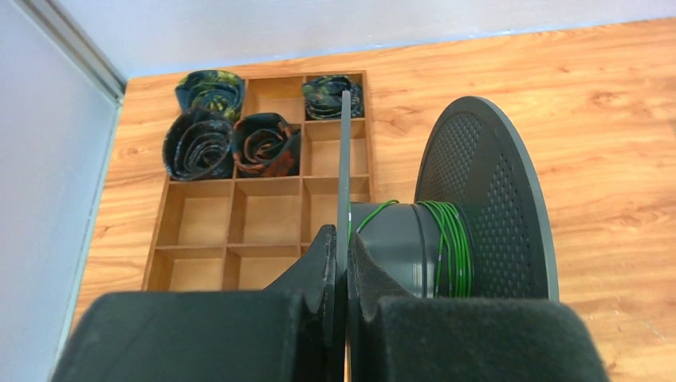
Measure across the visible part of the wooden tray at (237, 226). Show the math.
True size ≈ 25.8 cm
Edge pixels: (165, 185), (373, 178)
Apparent size = √((373 - 165)² + (185 - 178)²) = 208 px
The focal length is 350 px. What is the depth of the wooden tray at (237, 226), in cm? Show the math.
Depth = focal length · true size / apparent size = 350 · 25.8 / 208 = 43.4 cm
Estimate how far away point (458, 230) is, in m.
0.167
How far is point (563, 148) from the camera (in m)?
0.474
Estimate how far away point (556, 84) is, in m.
0.523
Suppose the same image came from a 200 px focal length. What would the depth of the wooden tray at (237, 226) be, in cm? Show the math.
Depth = focal length · true size / apparent size = 200 · 25.8 / 208 = 24.8 cm
